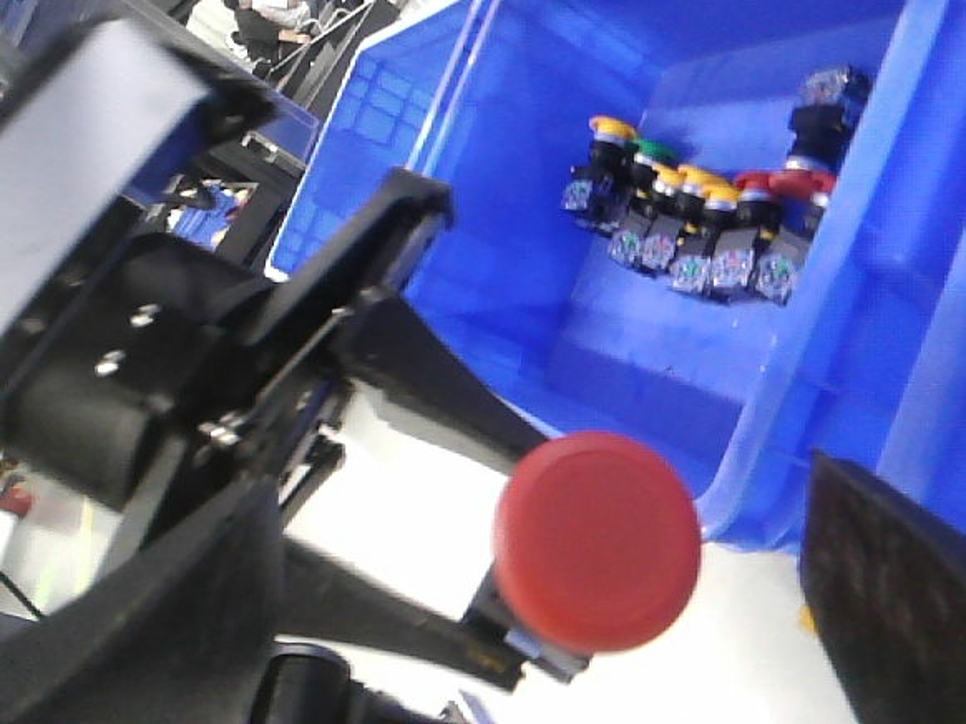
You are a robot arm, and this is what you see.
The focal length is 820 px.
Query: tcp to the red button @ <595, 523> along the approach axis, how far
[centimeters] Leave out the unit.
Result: 2.4
